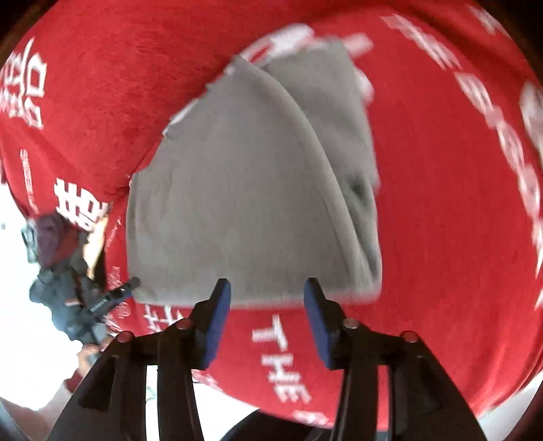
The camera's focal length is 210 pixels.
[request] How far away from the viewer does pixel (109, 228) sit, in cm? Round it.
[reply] ~61 cm.
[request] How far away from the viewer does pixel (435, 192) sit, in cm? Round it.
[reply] ~10 cm.
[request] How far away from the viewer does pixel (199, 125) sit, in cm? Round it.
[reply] ~25 cm.
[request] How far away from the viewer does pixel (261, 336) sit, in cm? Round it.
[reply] ~18 cm.
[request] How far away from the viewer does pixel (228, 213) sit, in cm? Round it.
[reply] ~19 cm.
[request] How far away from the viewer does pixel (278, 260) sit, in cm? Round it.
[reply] ~16 cm.
